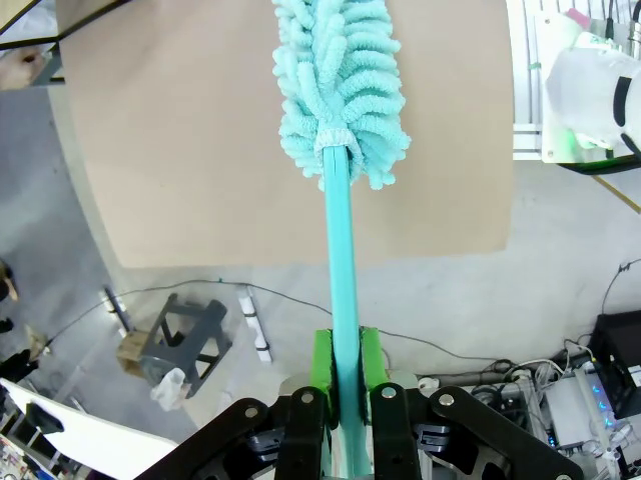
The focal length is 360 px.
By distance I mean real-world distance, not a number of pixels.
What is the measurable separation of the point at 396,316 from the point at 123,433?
1.216 metres

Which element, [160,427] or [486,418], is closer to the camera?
[486,418]

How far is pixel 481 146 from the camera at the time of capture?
1.243ft

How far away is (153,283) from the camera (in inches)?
70.21

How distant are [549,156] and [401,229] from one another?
28.3cm

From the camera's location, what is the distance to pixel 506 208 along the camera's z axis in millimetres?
409

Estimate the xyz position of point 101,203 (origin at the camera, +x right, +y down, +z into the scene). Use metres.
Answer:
(-0.356, -0.068, 0.501)

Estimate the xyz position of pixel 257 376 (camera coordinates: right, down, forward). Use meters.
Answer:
(-0.388, 0.751, 1.980)

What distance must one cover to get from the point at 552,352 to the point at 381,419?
6.436 ft

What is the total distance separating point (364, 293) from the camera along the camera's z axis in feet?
5.159

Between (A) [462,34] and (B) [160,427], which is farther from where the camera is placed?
(B) [160,427]

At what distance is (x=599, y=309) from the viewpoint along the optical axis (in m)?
1.418

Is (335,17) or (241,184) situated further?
(241,184)

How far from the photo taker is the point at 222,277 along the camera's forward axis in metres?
1.665

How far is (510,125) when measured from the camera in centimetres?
36.0

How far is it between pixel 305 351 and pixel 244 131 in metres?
1.550

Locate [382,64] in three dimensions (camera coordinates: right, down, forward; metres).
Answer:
(0.023, -0.072, 0.132)

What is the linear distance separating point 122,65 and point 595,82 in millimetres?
607

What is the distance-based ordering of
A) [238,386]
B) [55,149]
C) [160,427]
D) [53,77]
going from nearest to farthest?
1. [53,77]
2. [55,149]
3. [238,386]
4. [160,427]

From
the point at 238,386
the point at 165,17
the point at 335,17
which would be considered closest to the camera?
the point at 335,17

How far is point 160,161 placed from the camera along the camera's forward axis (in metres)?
0.450

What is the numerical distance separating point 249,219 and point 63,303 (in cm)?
237.8

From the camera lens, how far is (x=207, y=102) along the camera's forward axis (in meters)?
0.403
